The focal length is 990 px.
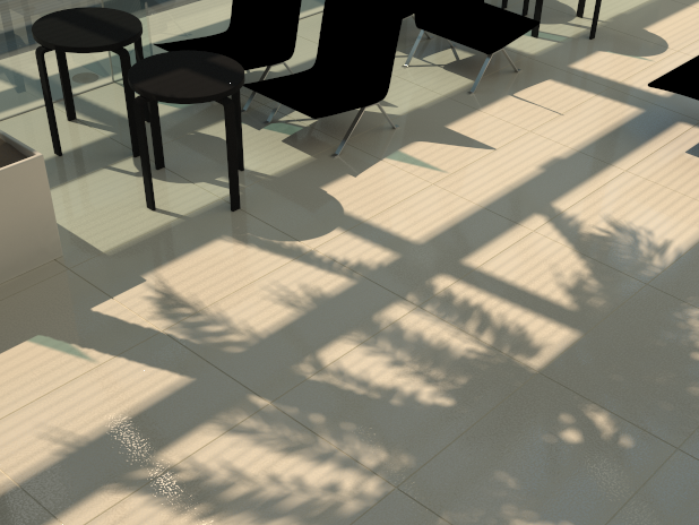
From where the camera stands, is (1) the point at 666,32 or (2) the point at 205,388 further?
(1) the point at 666,32

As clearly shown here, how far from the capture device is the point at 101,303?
18.0 feet

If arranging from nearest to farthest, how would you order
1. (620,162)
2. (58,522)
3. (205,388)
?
(58,522) → (205,388) → (620,162)

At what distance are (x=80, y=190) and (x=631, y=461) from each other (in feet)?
12.7

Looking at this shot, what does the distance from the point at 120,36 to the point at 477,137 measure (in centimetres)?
253

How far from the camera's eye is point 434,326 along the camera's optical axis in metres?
5.37

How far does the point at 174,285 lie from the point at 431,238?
159cm

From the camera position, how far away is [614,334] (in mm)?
5345

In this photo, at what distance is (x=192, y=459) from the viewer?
4.49 meters

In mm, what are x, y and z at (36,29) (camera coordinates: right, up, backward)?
(-1961, 1443, -6580)

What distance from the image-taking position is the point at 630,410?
4.83 metres

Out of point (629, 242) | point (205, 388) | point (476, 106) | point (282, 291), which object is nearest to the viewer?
point (205, 388)

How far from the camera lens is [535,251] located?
6022mm

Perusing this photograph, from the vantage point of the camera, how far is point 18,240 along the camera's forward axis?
18.3 feet

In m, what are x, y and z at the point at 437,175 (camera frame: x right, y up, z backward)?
(0.60, 0.58, -6.77)

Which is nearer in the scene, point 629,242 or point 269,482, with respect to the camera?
point 269,482

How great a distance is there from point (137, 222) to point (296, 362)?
167 cm

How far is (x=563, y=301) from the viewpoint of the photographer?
5.59 metres

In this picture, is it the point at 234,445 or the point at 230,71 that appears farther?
the point at 230,71

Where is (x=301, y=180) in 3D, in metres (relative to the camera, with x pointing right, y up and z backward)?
(-0.31, 0.53, -6.67)

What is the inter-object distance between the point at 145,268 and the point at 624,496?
9.79 feet

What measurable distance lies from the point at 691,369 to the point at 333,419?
194 centimetres

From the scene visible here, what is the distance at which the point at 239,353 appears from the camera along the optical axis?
5142mm
